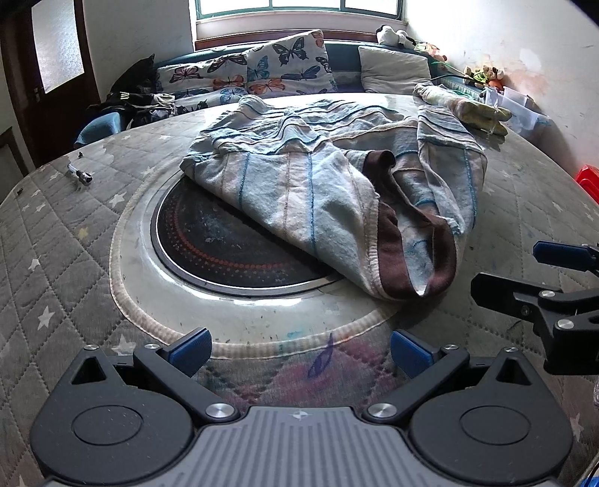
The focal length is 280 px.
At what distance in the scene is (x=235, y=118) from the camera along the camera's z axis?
362 mm

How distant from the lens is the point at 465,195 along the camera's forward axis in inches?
8.68

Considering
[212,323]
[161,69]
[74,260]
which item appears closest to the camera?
[212,323]

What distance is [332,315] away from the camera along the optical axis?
0.17m

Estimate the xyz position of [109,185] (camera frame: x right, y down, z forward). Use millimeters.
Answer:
(-253, -102, 292)

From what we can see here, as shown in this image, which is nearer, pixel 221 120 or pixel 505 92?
pixel 221 120

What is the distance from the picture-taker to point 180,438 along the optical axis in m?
0.05

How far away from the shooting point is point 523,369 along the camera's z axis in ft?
0.21

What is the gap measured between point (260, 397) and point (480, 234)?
233mm

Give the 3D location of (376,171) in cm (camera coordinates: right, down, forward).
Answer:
(7.2, -8.9, 25.3)

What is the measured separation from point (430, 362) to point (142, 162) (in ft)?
1.30

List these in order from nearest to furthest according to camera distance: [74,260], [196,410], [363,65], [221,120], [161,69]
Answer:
[196,410]
[74,260]
[221,120]
[161,69]
[363,65]

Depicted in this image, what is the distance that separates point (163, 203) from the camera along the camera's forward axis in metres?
0.26

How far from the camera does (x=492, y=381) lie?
63 mm

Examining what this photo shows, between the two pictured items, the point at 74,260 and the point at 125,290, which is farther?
the point at 74,260

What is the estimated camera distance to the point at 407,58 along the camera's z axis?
1.58 meters

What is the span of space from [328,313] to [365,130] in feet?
0.85

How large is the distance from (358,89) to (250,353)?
2054 millimetres

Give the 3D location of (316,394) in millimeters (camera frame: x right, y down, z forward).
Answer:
(8, 71, 139)

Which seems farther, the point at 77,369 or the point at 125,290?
the point at 125,290

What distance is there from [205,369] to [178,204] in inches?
6.99

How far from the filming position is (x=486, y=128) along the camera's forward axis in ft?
1.38

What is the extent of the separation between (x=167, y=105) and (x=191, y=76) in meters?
0.35
